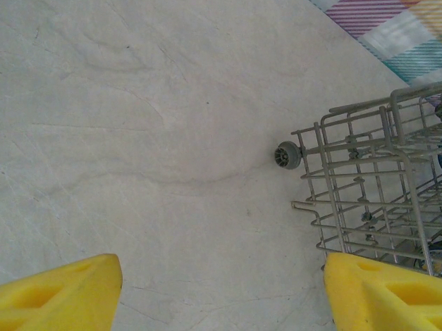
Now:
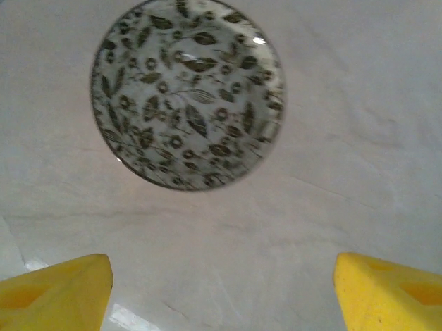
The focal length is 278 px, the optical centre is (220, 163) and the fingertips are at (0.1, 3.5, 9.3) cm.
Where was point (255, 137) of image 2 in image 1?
out of view
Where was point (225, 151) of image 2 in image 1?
out of view
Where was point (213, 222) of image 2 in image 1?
out of view
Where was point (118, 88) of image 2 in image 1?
out of view
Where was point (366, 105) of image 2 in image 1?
[93, 39]
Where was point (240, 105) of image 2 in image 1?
out of view
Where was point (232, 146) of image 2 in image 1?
out of view
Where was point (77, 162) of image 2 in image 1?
out of view
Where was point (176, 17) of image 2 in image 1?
out of view
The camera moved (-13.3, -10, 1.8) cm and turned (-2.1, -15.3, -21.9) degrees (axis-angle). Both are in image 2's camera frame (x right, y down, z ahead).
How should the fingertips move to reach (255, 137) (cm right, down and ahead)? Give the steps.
In image 1: out of view, so can't triangulate
Depth by eye ≈ 18.1 cm
Right of the camera = (x − centre x) × depth / focal length = (255 − 220) × 18.1 / 278 = 2.3 cm
Down from the camera = (y − centre y) × depth / focal length = (137 − 163) × 18.1 / 278 = -1.7 cm
Offset = (right, down, depth) − fingertips = (2.3, -1.7, 18.1) − (0.1, 3.5, 9.3) = (2.2, -5.2, 8.8) cm
Between the fingers? no
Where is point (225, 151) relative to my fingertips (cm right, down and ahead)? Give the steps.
In image 1: out of view, so can't triangulate
Depth by eye ≈ 19.1 cm
Right of the camera = (x − centre x) × depth / focal length = (225 − 220) × 19.1 / 278 = 0.3 cm
Down from the camera = (y − centre y) × depth / focal length = (151 − 163) × 19.1 / 278 = -0.8 cm
Offset = (right, down, depth) − fingertips = (0.3, -0.8, 19.1) − (0.1, 3.5, 9.3) = (0.2, -4.3, 9.8) cm
Between the fingers? no
